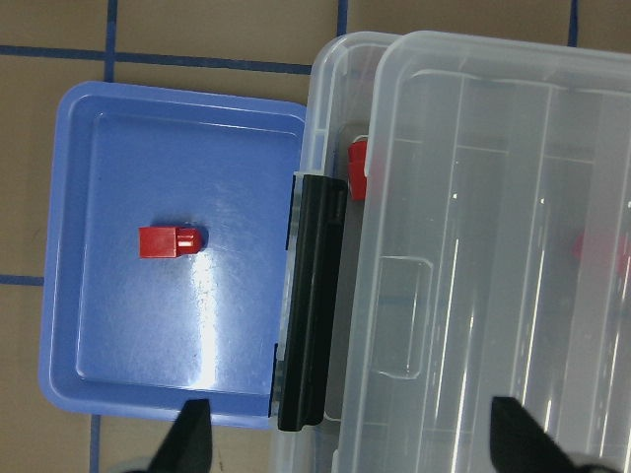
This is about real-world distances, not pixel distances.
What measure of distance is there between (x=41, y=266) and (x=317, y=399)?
13.52 inches

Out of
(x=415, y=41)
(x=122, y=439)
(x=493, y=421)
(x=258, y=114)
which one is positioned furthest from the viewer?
(x=122, y=439)

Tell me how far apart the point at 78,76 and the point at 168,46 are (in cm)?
9.9

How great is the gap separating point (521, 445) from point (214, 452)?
446mm

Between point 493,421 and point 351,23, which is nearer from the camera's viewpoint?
point 493,421

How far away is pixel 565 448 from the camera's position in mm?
334

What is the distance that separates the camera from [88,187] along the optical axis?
1.562ft

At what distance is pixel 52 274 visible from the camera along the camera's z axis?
45.7 cm

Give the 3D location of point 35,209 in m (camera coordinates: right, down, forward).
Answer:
(-0.299, -0.028, 0.479)

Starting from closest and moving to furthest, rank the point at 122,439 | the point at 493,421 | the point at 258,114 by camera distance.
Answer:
the point at 493,421 < the point at 258,114 < the point at 122,439

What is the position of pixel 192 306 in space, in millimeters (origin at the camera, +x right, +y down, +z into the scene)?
(-135, 76, 487)

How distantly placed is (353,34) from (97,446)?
1.596ft

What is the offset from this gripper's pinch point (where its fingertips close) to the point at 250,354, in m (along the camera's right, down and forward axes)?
(-0.086, 0.069, 0.330)

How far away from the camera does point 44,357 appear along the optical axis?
0.462m

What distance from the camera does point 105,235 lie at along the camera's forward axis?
481 millimetres

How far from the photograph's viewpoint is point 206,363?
49.0 cm

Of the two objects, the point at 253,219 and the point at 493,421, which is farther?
the point at 253,219

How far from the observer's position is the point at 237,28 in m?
0.476

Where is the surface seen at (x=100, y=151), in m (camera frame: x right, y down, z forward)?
(-0.230, -0.089, 0.477)

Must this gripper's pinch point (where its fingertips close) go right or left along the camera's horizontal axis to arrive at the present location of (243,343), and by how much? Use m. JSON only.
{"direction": "left", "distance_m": 0.094}

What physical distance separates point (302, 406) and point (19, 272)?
35.7 centimetres

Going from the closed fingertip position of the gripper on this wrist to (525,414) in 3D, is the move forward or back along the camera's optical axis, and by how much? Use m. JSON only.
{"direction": "back", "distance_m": 0.031}

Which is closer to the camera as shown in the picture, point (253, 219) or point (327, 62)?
point (327, 62)

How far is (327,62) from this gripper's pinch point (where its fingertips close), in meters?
0.235

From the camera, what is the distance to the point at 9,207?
1.569 feet

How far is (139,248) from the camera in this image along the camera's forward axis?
17.77 inches

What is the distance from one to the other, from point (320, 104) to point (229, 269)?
0.234 m
